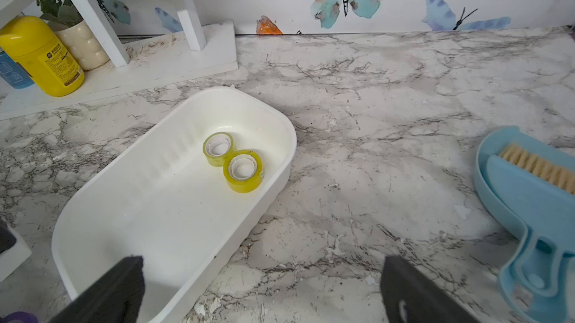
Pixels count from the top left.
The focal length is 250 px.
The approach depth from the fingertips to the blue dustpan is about 7.9cm.
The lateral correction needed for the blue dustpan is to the right.
